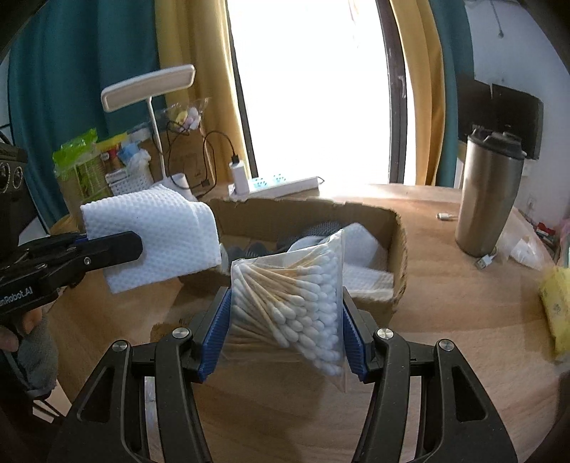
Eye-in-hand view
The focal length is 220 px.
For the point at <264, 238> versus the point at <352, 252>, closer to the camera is the point at <352, 252>.
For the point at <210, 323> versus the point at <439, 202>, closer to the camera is the point at <210, 323>.
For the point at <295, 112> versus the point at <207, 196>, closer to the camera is the point at <207, 196>.
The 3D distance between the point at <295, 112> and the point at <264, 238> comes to 100.6 cm.
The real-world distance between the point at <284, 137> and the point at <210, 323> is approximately 121.7 cm.
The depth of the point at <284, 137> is 115.5 cm.
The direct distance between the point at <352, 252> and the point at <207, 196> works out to 39.0 cm.
